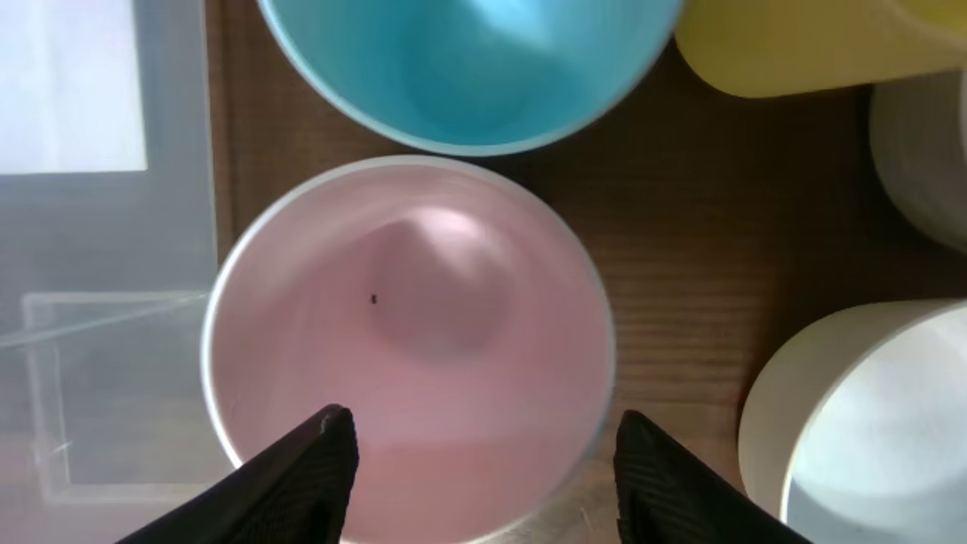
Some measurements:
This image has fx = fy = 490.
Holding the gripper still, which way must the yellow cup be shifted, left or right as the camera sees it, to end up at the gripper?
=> Left.
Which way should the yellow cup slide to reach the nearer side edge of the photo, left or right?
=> Right.
